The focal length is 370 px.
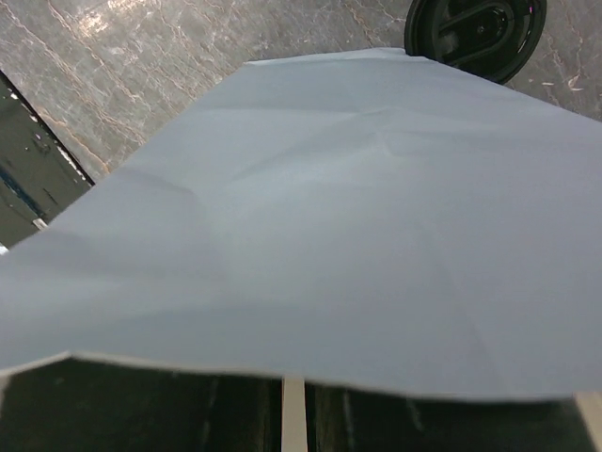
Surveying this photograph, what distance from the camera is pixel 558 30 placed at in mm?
248

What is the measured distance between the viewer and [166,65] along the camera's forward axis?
0.264 meters

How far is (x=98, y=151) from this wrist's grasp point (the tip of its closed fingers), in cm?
23.4

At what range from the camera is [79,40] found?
0.257 metres

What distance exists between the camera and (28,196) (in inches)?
12.37

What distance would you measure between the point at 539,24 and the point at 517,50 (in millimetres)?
19

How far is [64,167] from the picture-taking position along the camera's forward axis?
30.3 centimetres

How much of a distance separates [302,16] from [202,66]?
7.8cm

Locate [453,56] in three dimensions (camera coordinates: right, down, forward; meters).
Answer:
(0.102, -0.112, 0.240)

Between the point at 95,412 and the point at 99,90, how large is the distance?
30.0cm

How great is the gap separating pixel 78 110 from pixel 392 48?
9.41 inches

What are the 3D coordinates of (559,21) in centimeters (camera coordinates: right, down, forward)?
(17.5, -13.8, 24.6)

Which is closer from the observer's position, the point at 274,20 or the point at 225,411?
the point at 225,411

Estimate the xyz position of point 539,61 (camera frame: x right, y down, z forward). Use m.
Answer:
(0.170, -0.117, 0.258)

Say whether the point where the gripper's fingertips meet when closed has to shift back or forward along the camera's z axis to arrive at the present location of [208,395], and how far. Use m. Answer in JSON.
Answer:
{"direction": "back", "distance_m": 0.116}

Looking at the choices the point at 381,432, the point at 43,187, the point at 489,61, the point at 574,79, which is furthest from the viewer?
the point at 43,187

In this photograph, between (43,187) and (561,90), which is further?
(43,187)

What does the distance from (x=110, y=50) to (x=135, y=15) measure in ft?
0.103

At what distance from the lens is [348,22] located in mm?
248

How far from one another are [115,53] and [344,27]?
0.536 ft

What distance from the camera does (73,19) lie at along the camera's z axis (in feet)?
0.821

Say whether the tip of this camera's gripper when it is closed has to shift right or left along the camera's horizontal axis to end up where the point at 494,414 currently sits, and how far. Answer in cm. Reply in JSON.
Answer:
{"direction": "right", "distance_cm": 1.8}

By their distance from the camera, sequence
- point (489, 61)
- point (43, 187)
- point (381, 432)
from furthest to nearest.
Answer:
1. point (43, 187)
2. point (489, 61)
3. point (381, 432)

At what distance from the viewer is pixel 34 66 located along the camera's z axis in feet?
0.871

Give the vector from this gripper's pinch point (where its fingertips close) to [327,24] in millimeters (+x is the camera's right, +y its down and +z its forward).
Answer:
(21, -158, 101)

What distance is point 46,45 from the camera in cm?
25.9

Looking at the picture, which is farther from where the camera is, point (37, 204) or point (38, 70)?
point (37, 204)
